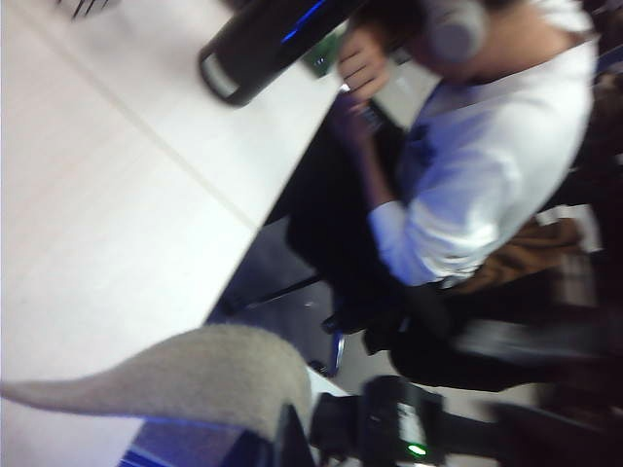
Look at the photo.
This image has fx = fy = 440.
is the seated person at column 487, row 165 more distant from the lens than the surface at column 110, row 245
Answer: yes
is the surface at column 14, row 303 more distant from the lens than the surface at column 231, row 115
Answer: no
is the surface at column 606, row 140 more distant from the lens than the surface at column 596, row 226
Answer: yes
